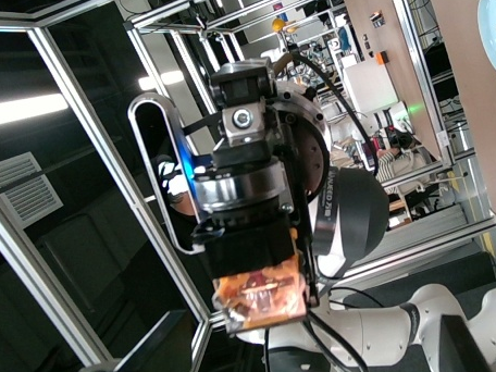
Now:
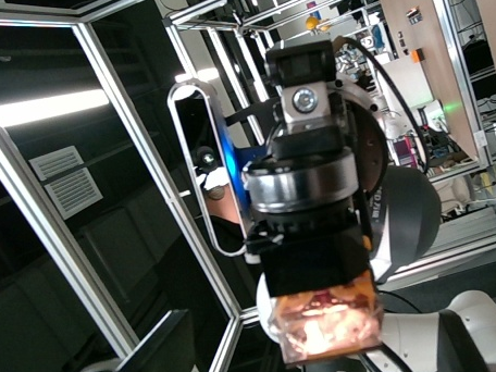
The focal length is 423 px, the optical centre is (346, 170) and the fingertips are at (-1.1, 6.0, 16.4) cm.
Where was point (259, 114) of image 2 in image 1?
[211, 126]
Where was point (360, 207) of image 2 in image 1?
[301, 205]
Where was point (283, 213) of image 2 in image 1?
[223, 211]
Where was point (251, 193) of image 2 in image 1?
[197, 195]
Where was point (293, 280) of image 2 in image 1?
[231, 264]
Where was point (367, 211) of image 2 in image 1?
[308, 209]
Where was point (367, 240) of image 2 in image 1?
[294, 231]
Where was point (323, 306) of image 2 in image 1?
[258, 285]
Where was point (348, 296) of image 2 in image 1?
[278, 276]
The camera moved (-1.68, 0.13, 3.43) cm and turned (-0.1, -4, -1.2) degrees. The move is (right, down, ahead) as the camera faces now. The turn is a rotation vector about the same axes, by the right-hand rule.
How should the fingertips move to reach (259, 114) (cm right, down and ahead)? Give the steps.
Same point in image 1: (211, 126)
Lens distortion: small, but the shift is too small to rely on once the turn is undone
Depth by eye ≈ 25.6 cm
Right of the camera = (x - centre x) · depth / focal length = (259 - 346) · 25.6 / 423 = -5.3 cm
Down from the camera = (y - centre y) · depth / focal length = (114 - 170) · 25.6 / 423 = -3.4 cm
From the fingertips = (right, down, depth) - fingertips = (-5.3, -3.4, 25.6) - (-1.1, 6.0, 16.4) = (-4.2, -9.4, 9.2) cm
Would closing now pinch that exact spot? no
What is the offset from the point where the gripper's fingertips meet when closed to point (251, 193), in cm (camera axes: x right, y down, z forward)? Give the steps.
Same point in image 1: (197, 195)
Lens distortion: small, but the shift is too small to rely on once the turn is undone
Depth by eye ≈ 16.4 cm
Right of the camera = (x - centre x) · depth / focal length = (251 - 346) · 16.4 / 423 = -3.7 cm
Down from the camera = (y - centre y) · depth / focal length = (193 - 170) · 16.4 / 423 = 0.9 cm
From the fingertips = (right, down, depth) - fingertips = (-3.7, 0.9, 16.4) - (-1.1, 6.0, 16.4) = (-2.6, -5.1, 0.0) cm
Would closing now pinch that exact spot? no
